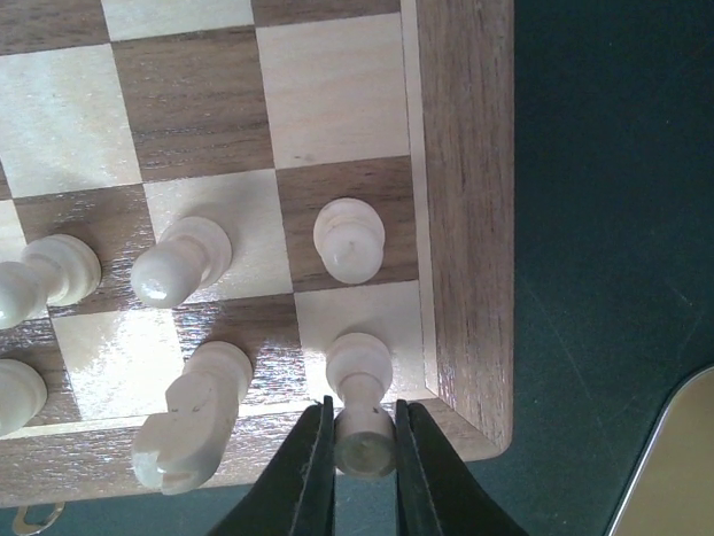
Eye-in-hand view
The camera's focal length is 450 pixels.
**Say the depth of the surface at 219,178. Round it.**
Around 10 centimeters.

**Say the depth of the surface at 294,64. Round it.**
Around 10 centimeters.

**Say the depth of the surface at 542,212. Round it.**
Around 13 centimeters.

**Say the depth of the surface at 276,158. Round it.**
Around 10 centimeters.

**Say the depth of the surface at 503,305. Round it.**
Around 11 centimeters.

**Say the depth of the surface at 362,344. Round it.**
Around 11 centimeters.

